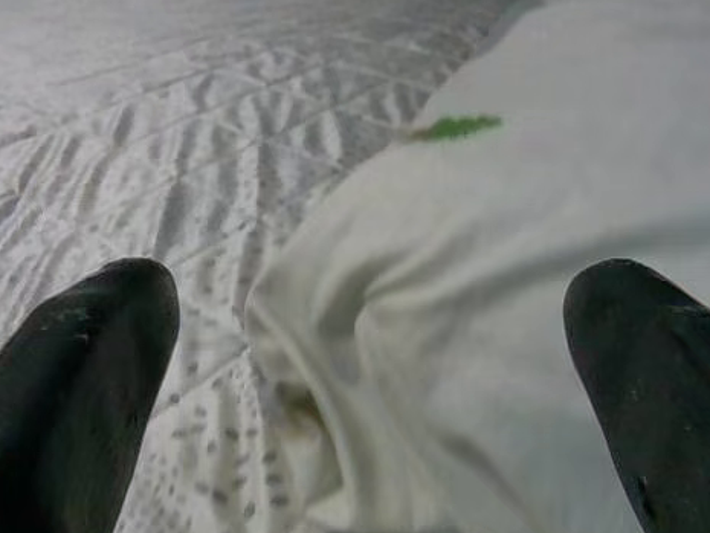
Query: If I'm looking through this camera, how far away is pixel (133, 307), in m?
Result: 0.08 m
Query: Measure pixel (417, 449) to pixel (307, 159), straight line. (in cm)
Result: 33 cm
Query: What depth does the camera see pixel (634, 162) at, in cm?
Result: 23 cm
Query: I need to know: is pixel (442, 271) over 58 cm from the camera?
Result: nope
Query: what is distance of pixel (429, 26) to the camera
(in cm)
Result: 80 cm
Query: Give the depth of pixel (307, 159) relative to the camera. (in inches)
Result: 21 in
